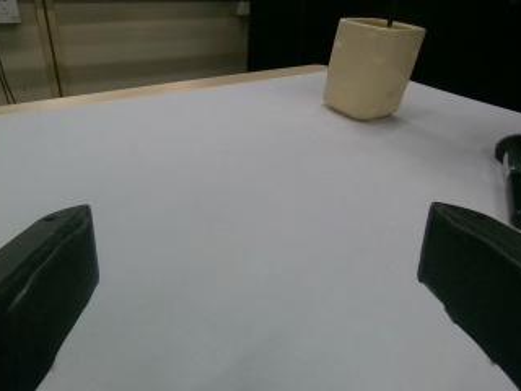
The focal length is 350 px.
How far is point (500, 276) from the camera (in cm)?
7.0
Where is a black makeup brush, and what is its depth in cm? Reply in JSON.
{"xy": [513, 150], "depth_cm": 36.3}
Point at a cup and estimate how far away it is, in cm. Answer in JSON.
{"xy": [375, 52], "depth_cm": 39.8}
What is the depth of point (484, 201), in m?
0.311
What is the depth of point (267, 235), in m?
0.250
